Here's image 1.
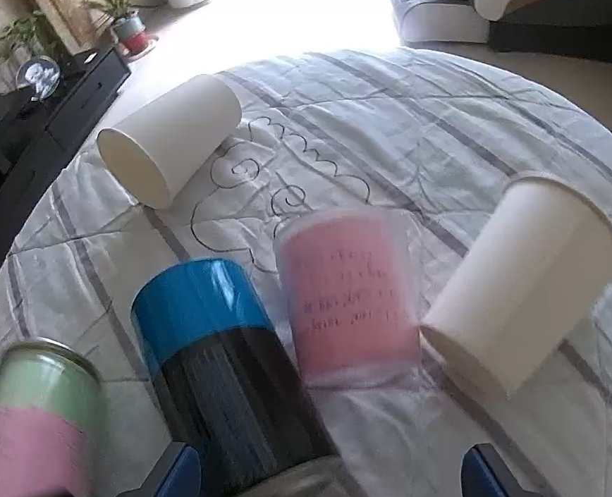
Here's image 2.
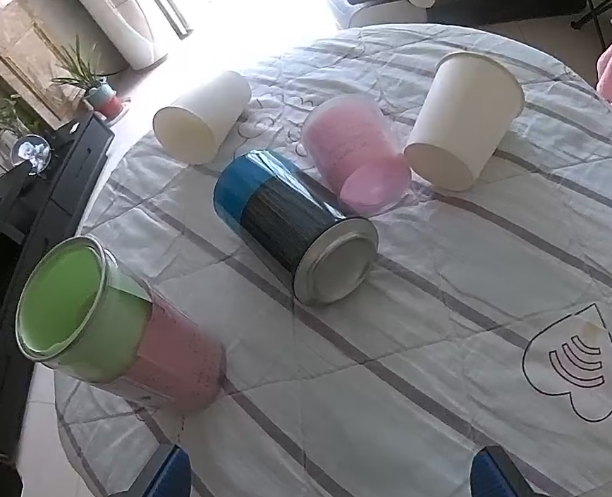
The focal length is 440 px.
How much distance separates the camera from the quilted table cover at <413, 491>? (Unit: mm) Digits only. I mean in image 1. 169
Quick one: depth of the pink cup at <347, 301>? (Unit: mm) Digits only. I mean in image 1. 174
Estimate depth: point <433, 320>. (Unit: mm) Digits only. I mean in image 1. 171
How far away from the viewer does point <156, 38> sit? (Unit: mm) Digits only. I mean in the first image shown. 2057
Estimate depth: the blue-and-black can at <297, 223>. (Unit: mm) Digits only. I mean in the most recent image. 250
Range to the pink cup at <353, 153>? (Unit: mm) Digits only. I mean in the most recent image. 279
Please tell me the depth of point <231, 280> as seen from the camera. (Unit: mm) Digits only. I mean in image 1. 197
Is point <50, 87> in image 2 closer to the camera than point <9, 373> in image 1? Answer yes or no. No.
